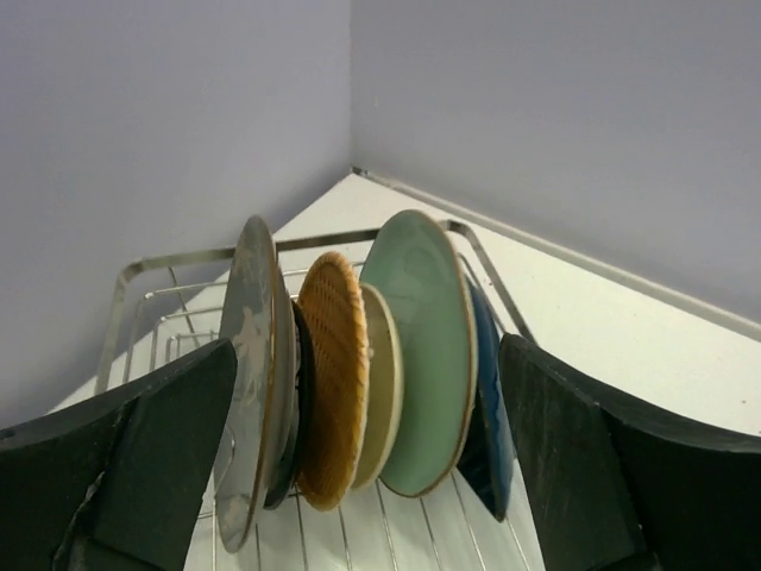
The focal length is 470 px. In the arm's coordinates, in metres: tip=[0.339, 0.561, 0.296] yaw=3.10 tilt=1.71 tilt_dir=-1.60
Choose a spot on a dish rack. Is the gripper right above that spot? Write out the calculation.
Dish rack: pixel (155, 264)
Where the gripper would land: below the picture
Gap right in the picture ≈ -0.182 m
Gap up in the picture ≈ 0.205 m
Picture right, in the arm's axes = (cos(yaw), sin(yaw)) = (cos(3.10), sin(3.10)) = (-0.999, 0.042)
Picture up, in the arm's axes = (-sin(yaw), cos(yaw)) = (-0.042, -0.999)
Move = gap right * picture right + gap up * picture up = -0.182 * (-0.999, 0.042) + 0.205 * (-0.042, -0.999) = (0.173, -0.212) m
New position = tip + move = (0.339, 0.561) + (0.173, -0.212) = (0.512, 0.349) m
Distance to move = sqrt(0.173^2 + (-0.212)^2) = 0.274 m
Lined up (within 0.02 m)? 0.274 >= 0.02, so no
